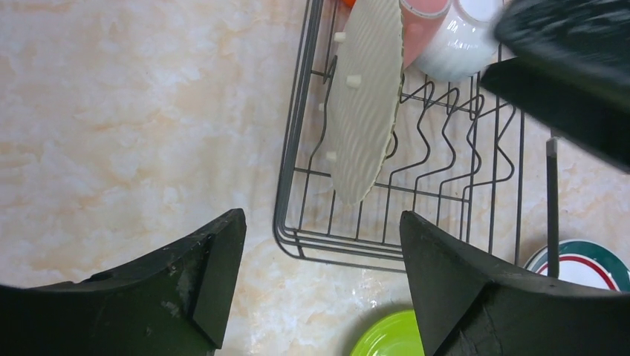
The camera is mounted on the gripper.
how far ahead along the gripper direction is the shiny white bowl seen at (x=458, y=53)
Options: 0.10 m | 0.06 m | 0.23 m | 0.15 m
0.23 m
Looking at the image, how far left or right of the fingertips is the shiny white bowl?
Options: left: 0.14 m | right: 0.14 m
right: 0.14 m
Give the horizontal offset in the image from the fingertips to the white plate seen at (x=377, y=57).
Options: left: 0.04 m | right: 0.04 m
right: 0.04 m
Am I, at my fingertips, closer than 0.33 m to the pink cup?
Options: Yes | No
Yes
Is the separation between the lime-green plate seen at (x=390, y=339) and the tool tip below 0.2 m?
Options: Yes | No
No
Measured only along the gripper's pointing direction, how far away from the fingertips is the white plate seen at (x=377, y=57)?
Options: 0.11 m | 0.38 m | 0.20 m
0.11 m
How far should the hand move laterally to line up with the dish rack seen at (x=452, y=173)?
Options: right: 0.16 m | left: 0.16 m
right: 0.16 m
